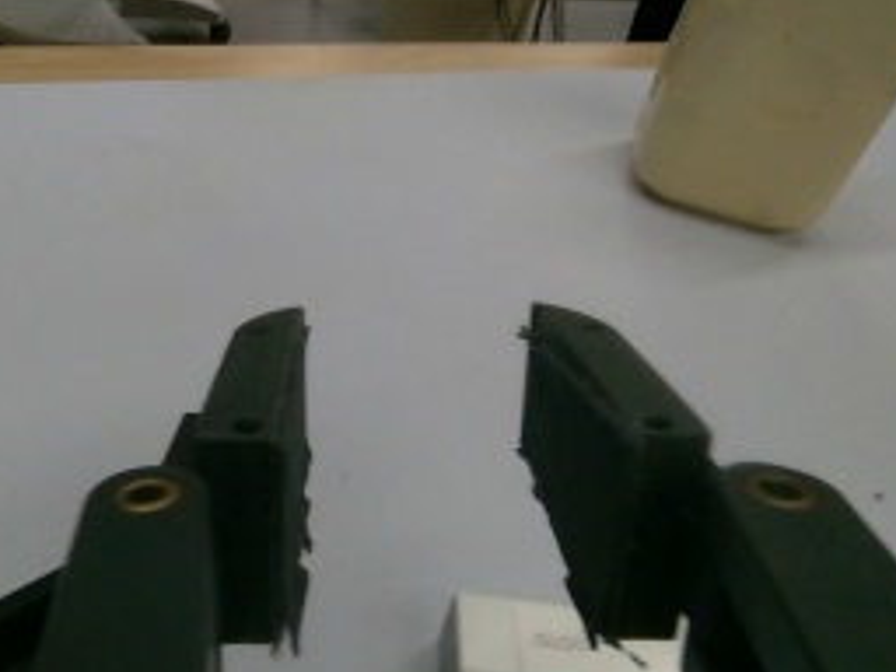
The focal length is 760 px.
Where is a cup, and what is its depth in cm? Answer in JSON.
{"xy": [820, 5], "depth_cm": 26.7}
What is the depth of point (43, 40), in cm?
157.6
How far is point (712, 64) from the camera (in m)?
0.291
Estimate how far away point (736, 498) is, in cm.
6.8
